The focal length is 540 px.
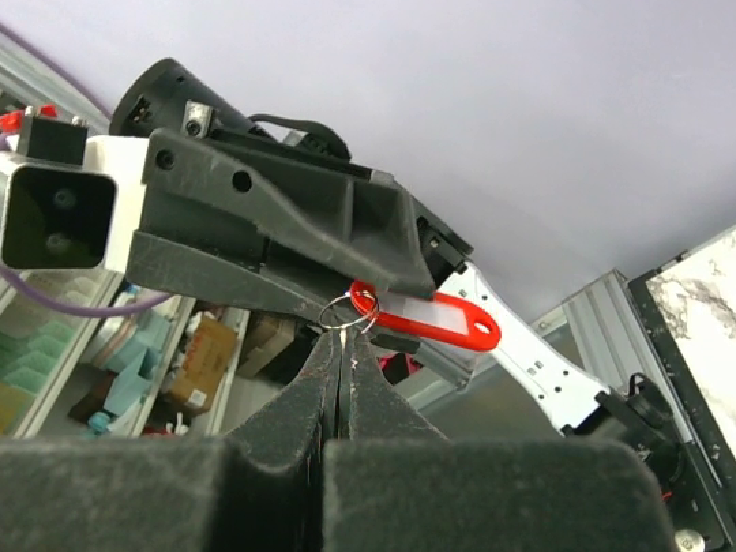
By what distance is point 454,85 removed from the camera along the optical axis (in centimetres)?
60.9

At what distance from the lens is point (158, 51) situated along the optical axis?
0.596m

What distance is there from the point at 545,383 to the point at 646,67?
36.6 centimetres

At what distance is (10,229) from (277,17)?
459 millimetres

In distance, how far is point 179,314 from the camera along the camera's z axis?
7.819ft

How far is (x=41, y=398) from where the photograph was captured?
177.4cm

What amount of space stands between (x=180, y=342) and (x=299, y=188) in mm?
2322

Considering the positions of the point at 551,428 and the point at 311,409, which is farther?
the point at 551,428

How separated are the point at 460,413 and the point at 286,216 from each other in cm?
76.4

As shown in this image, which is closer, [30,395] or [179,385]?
[30,395]

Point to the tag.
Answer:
(427, 320)

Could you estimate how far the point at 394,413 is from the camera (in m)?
0.090

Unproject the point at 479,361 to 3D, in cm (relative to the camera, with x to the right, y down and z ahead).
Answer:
(18.8, 14.5, 90.6)

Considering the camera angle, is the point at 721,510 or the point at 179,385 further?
the point at 179,385

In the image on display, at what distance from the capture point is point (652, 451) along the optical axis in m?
0.525

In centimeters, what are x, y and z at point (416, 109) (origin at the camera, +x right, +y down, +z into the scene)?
(5.7, -19.6, 63.2)

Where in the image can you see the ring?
[344,310]

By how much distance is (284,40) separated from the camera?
0.585 metres

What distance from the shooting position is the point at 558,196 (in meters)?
0.703
